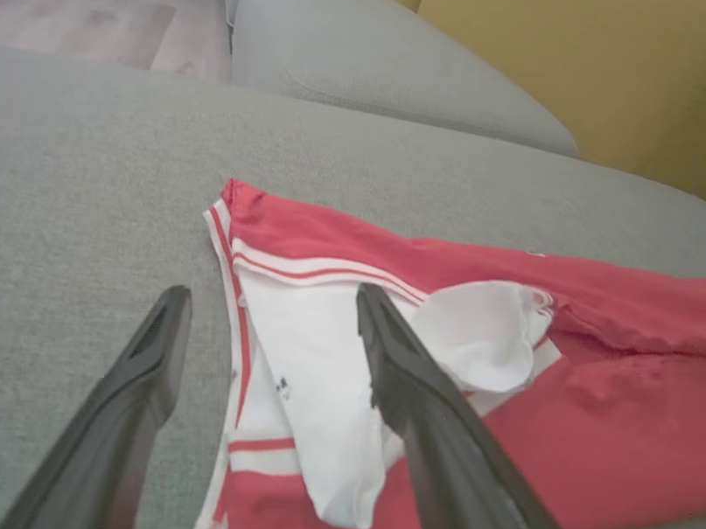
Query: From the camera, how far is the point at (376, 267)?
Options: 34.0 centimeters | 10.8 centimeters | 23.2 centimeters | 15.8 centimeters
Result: 23.2 centimeters
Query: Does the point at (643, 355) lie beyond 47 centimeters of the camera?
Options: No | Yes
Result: No
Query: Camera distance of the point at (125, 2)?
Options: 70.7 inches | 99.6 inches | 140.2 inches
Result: 70.7 inches
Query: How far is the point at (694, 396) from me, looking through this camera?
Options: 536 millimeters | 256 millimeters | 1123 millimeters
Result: 256 millimeters
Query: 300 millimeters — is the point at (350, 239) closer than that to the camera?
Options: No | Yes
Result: Yes
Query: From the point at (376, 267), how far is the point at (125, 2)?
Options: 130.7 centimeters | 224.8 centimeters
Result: 224.8 centimeters
